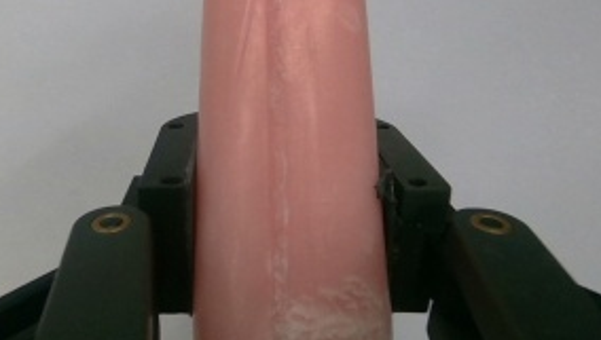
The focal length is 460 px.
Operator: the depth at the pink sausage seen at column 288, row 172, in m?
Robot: The depth is 0.08 meters.
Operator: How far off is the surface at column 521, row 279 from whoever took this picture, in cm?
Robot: Around 7 centimeters.
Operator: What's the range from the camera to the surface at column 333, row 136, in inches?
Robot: It's roughly 3 inches from the lens.
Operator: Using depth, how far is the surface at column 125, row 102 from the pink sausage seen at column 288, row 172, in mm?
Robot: Roughly 136 millimeters.
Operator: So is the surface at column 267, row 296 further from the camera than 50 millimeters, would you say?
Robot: Yes
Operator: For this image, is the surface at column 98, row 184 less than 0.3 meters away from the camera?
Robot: Yes
